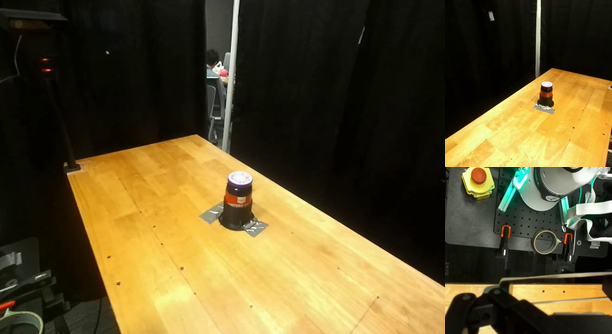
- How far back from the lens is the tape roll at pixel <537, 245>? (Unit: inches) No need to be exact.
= 23
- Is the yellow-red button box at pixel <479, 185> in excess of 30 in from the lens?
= No
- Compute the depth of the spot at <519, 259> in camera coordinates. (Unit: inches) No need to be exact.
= 56
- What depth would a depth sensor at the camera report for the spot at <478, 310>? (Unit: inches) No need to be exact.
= 4
